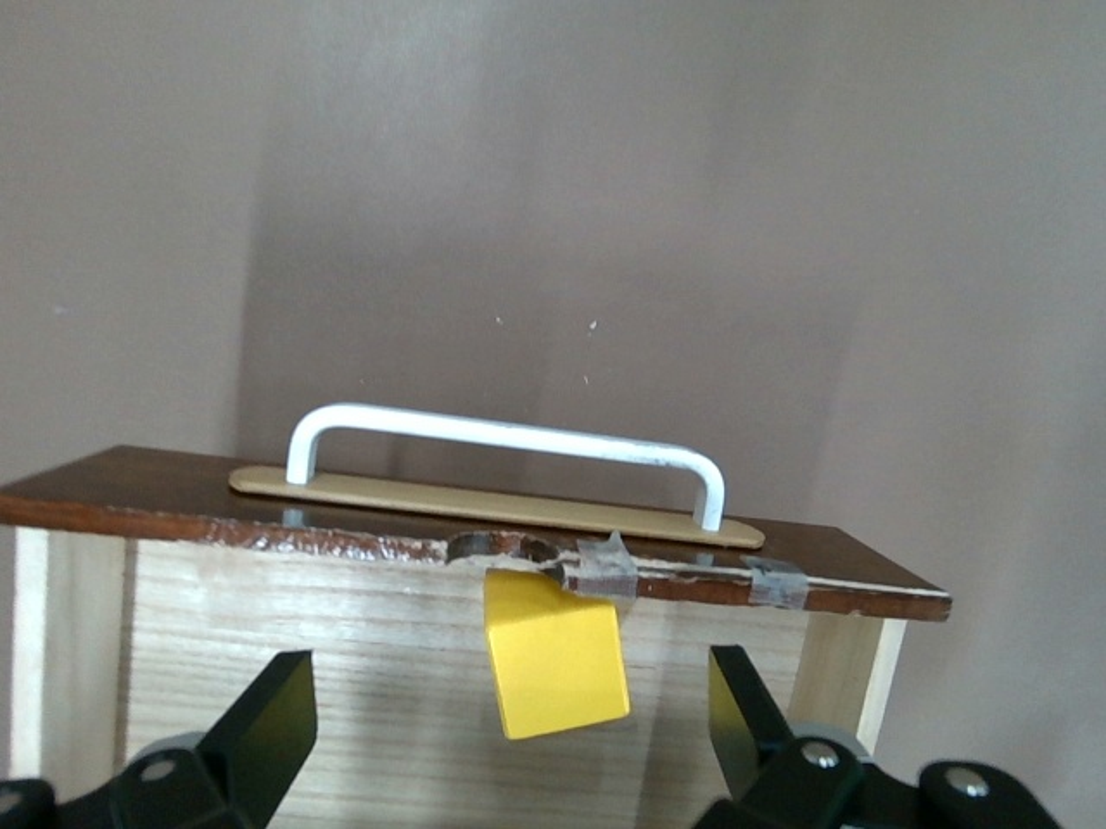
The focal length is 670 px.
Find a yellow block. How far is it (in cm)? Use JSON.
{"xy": [555, 646], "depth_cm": 23.5}
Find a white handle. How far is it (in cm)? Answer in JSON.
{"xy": [339, 415], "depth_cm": 23.5}
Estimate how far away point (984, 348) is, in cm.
41.8
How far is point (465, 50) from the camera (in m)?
0.35
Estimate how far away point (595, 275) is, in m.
0.38
